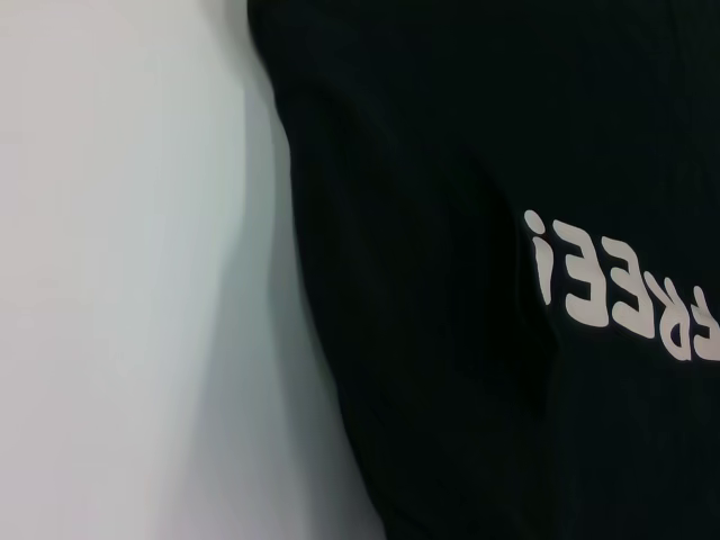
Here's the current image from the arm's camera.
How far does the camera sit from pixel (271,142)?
around 24.0 centimeters
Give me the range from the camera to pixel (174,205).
around 20.6 centimeters
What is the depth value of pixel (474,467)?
around 22.5 centimeters
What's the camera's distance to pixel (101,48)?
around 20.9 centimeters
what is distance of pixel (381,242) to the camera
around 24.2 centimeters
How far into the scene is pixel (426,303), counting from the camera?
around 24.5 centimeters
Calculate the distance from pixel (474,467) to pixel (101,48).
around 17.6 centimeters
